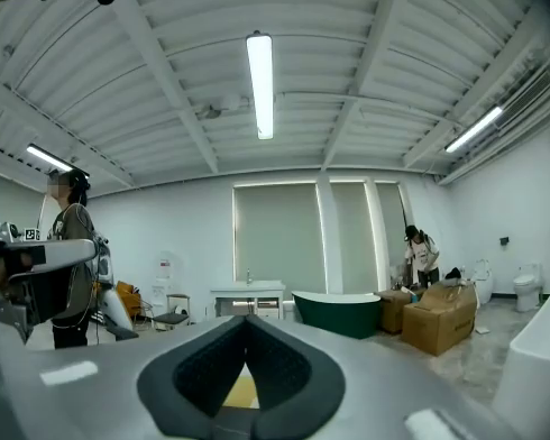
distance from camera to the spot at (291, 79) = 151.6 centimeters
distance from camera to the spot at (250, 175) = 310.6 centimeters
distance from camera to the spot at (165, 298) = 213.6 centimeters
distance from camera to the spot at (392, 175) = 324.9 centimeters
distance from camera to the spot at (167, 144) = 211.7 centimeters
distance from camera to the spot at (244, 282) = 258.5 centimeters
